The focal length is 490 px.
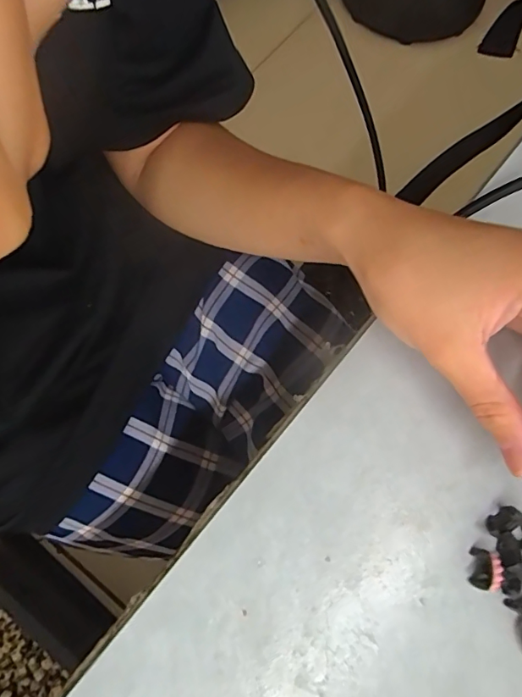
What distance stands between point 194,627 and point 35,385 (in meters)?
0.20

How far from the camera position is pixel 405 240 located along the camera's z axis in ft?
0.66

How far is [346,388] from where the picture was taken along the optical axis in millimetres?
228

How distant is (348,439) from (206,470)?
0.19 meters

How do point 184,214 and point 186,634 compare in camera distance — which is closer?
point 186,634

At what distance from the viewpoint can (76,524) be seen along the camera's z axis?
1.217 feet

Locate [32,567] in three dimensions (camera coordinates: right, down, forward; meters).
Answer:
(-0.376, 0.359, 0.797)

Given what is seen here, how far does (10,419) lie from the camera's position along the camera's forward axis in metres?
0.31

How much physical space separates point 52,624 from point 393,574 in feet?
2.14

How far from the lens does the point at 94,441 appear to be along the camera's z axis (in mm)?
355

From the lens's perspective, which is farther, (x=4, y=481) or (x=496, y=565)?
(x=4, y=481)

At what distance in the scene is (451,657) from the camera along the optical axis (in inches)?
7.79

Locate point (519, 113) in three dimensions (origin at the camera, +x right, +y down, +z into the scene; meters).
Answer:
(0.162, -0.147, 0.307)

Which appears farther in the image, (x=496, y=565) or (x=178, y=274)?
(x=178, y=274)

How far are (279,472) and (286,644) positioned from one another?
0.07 metres

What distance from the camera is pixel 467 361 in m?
0.20

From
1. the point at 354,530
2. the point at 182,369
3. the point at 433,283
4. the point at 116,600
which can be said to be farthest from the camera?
the point at 116,600

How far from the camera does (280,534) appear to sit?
0.21 meters

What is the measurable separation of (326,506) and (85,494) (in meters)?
0.22

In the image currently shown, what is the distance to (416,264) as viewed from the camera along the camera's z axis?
0.19 m

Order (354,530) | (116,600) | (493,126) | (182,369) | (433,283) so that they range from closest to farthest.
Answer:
1. (433,283)
2. (354,530)
3. (493,126)
4. (182,369)
5. (116,600)

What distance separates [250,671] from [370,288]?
165 millimetres

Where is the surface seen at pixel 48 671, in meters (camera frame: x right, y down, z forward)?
(-0.318, 0.483, 0.725)
